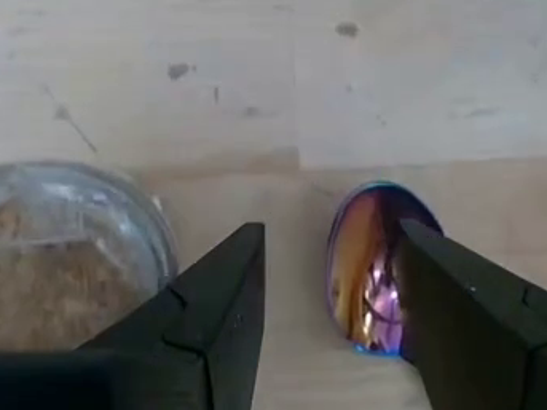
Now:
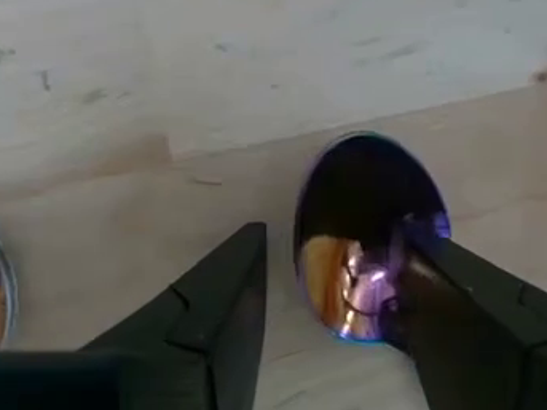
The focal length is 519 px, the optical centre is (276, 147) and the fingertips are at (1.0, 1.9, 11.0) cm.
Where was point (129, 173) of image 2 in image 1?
[268, 174]
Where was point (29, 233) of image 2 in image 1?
[185, 209]
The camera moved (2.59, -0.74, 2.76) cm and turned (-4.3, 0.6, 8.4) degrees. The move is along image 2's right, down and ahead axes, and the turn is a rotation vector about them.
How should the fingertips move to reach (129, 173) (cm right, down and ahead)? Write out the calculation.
Same point in image 1: (268, 174)
Lens distortion: small
Corrected for the turn = (268, 174) rotated by (4.3, -0.6, -8.4) degrees = (264, 136)
Parallax in x = 264 − 129 = 135 px
Pixels from centre = 264 − 276 = -12 px
Depth = (focal length × move right − pixels from centre × move ahead) ÷ parallax = (519 × 2.59 − (-12) × 2.76) ÷ 135 = (1344.21 − (-33.12)) ÷ 135 = 1377.33 ÷ 135 = 10.2 cm
Right of the camera = (x − centre x) × depth ÷ focal length = (129 − 276) × 10.2 ÷ 519 = -2.9 cm
Down from the camera = (y − centre y) × depth ÷ focal length = (173 − 147) × 10.2 ÷ 519 = 0.5 cm
From the fingertips = (right, down, depth) − fingertips = (-2.9, 0.5, 10.2) − (1.0, 1.9, 11.0) = (-3.9, -1.4, -0.8) cm
Between the fingers? maybe
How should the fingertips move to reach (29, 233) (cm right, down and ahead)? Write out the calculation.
Same point in image 1: (185, 209)
Lens distortion: small
Corrected for the turn = (185, 209) rotated by (4.3, -0.6, -8.4) degrees = (187, 183)
Parallax in x = 187 − 29 = 158 px
Pixels from centre = 187 − 276 = -89 px
Depth = (focal length × move right − pixels from centre × move ahead) ÷ parallax = (519 × 2.59 − (-89) × 2.76) ÷ 158 = (1344.21 − (-245.64)) ÷ 158 = 1589.85 ÷ 158 = 10.1 cm
Right of the camera = (x − centre x) × depth ÷ focal length = (29 − 276) × 10.1 ÷ 519 = -4.8 cm
Down from the camera = (y − centre y) × depth ÷ focal length = (233 − 147) × 10.1 ÷ 519 = 1.7 cm
From the fingertips = (right, down, depth) − fingertips = (-4.8, 1.7, 10.1) − (1.0, 1.9, 11.0) = (-5.8, -0.2, -0.9) cm
Between the fingers? no
